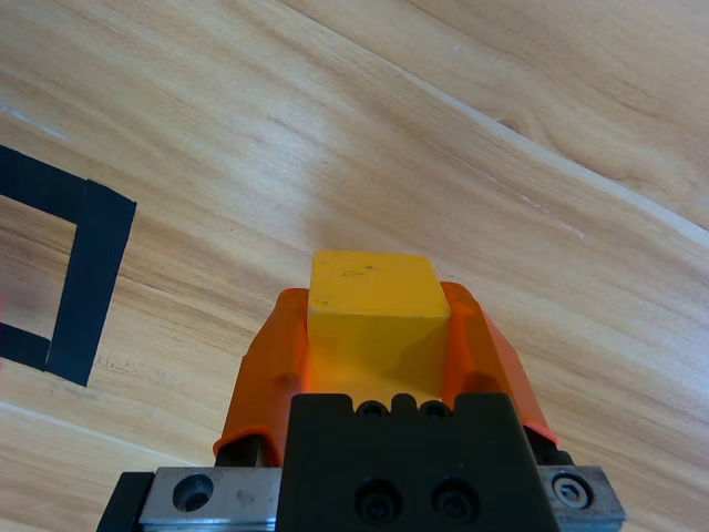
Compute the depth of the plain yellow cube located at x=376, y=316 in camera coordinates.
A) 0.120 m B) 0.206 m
A) 0.120 m
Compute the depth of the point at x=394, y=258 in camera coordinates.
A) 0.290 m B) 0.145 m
B) 0.145 m
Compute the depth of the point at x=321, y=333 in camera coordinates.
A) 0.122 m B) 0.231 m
A) 0.122 m
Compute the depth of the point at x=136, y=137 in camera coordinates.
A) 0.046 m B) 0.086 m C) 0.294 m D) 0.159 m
D) 0.159 m
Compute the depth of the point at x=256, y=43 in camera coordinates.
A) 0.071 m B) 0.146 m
B) 0.146 m
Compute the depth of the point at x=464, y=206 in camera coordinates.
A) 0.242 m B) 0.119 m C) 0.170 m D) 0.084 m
C) 0.170 m
